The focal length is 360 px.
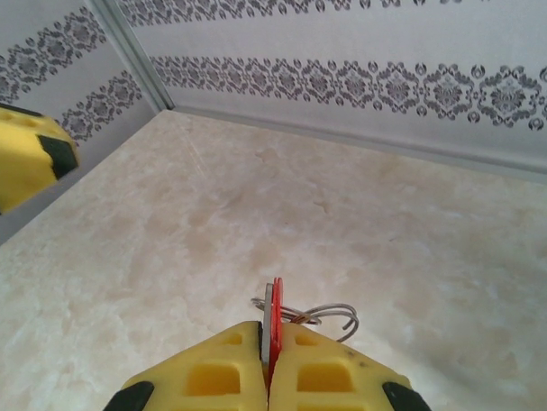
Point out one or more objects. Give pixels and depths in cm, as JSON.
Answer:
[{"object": "red-headed key", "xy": [276, 305], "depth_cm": 8.1}]

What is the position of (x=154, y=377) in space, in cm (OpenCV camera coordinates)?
(-2.2, 3.2, 6.5)

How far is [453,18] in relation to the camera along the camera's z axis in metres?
0.348

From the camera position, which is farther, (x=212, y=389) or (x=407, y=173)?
(x=407, y=173)

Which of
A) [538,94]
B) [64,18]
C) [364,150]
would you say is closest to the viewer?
[538,94]

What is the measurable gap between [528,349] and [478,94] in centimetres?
25.9

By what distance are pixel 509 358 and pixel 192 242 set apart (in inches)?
14.29

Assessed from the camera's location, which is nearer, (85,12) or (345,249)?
(345,249)

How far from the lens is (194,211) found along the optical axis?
520 millimetres

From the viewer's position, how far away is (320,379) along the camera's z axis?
0.235 feet

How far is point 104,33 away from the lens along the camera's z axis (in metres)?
0.711

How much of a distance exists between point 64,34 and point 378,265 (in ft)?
2.292

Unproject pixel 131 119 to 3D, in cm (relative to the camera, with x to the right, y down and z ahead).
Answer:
(-32.6, -19.7, 80.4)

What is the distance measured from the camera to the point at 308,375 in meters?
0.071

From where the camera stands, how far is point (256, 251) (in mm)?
430

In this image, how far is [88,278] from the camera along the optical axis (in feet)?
1.617

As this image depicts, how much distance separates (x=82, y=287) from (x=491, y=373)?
1.588ft

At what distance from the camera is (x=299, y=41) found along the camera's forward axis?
0.485m
